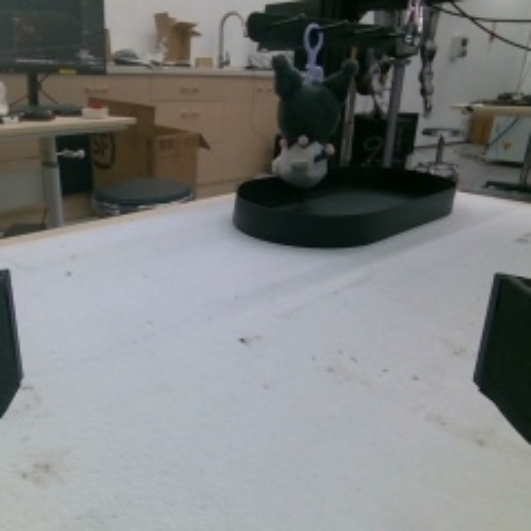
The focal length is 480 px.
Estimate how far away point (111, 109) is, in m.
2.33
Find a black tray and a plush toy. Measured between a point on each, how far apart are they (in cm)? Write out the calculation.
Black tray: at (275, 217), depth ≈ 41.8 cm
Plush toy: at (310, 98), depth ≈ 47.5 cm
Offset in the image plane ≈ 13.2 cm
Depth offset = 47.5 - 41.8 = 5.7 cm
Straight-line distance = √(offset in the image plane² + depth offset²) = √(13.2² + 5.7²) = 14.4 cm
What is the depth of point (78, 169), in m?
2.66
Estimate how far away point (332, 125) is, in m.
0.49
